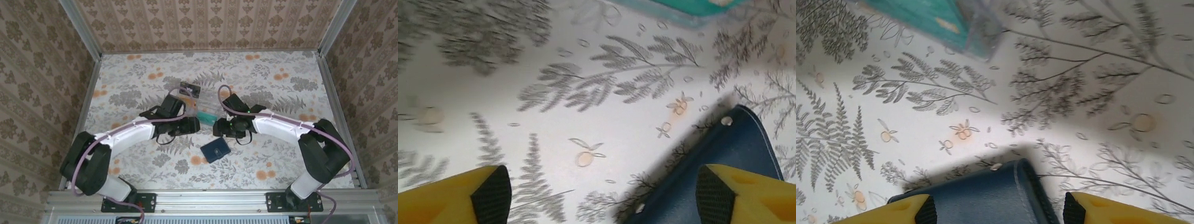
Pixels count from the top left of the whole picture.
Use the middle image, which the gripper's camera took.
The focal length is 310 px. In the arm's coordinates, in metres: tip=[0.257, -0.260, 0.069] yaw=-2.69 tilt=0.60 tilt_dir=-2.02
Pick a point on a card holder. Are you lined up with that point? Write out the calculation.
Card holder: pixel (678, 205)
Going straight down, the gripper lands at: (545, 131)
Error right in the picture ≈ 0.069 m
Error up in the picture ≈ -0.049 m
Picture right, in the arm's axes = (cos(yaw), sin(yaw)) = (cos(-2.69), sin(-2.69)) = (-0.900, -0.436)
Picture up, in the arm's axes = (-sin(yaw), cos(yaw)) = (0.436, -0.900)
Move = error right × picture right + error up × picture up = 0.069 × (-0.900, -0.436) + (-0.049) × (0.436, -0.900) = (-0.083, 0.014) m
New position = tip + move = (0.257, -0.260) + (-0.083, 0.014) = (0.174, -0.246) m
Length of the move = √((-0.083)² + 0.014²) = 0.084 m
Lined up (within 0.02 m)? 0.084 ≥ 0.02, so no
